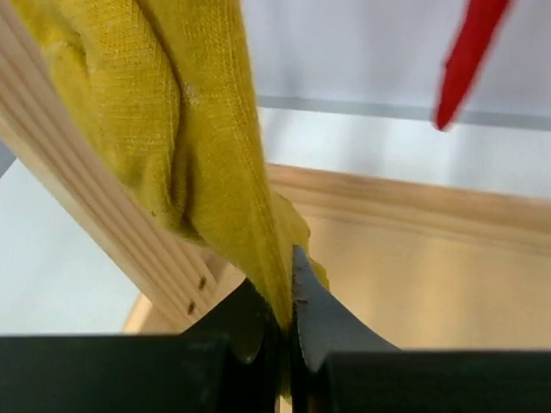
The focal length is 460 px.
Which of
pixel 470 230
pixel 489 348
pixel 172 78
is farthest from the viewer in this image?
pixel 470 230

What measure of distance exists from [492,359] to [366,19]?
0.435 m

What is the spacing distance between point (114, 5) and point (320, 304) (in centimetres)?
6.9

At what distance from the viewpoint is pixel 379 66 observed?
457 mm

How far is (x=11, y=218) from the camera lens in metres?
0.486

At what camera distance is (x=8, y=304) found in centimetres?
41.9

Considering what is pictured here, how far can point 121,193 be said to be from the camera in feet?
0.817

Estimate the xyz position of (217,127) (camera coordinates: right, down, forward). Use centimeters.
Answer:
(-1.0, -1.4, 8.0)

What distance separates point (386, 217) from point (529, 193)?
0.415 ft

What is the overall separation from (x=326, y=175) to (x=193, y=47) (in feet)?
0.979

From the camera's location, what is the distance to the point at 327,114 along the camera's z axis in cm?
48.9

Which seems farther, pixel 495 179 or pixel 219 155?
pixel 495 179

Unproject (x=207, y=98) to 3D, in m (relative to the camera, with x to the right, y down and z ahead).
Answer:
(-0.012, -0.019, 0.078)

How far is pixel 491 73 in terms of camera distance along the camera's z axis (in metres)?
0.420

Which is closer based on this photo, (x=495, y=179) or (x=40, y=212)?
(x=495, y=179)

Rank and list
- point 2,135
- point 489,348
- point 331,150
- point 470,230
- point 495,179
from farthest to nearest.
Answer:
point 331,150 → point 495,179 → point 470,230 → point 2,135 → point 489,348

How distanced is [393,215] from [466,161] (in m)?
0.106

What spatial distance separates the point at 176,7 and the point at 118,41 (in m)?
0.012

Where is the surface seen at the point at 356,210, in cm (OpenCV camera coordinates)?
(6.6, 0.3, 37.7)

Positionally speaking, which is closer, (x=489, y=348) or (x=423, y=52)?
(x=489, y=348)

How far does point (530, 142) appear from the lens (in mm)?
415

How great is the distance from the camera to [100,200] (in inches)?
9.30

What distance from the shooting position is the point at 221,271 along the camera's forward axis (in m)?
0.386
